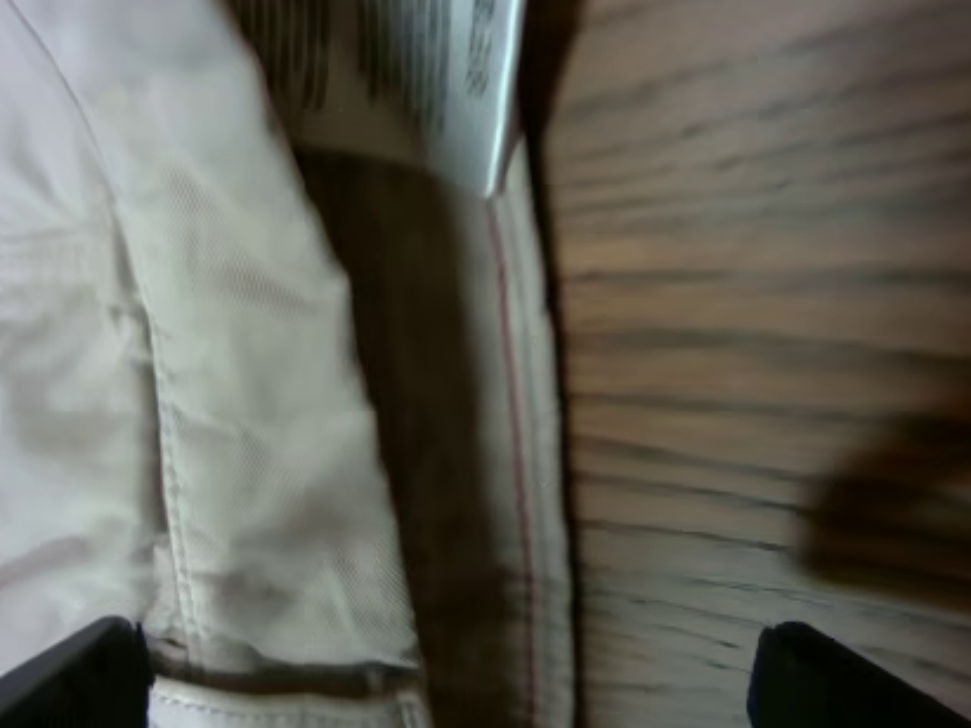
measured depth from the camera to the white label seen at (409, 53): 102 millimetres
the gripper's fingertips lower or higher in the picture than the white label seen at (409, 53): lower
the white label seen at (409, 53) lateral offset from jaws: 5 millimetres left
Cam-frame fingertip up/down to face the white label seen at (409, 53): up
